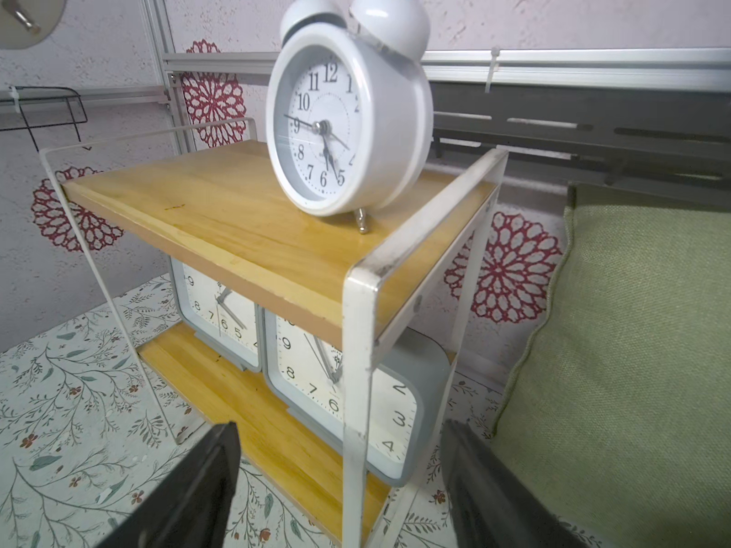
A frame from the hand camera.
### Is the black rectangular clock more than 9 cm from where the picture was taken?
I can't see the black rectangular clock here.

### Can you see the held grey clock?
no

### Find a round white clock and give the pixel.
(321, 137)

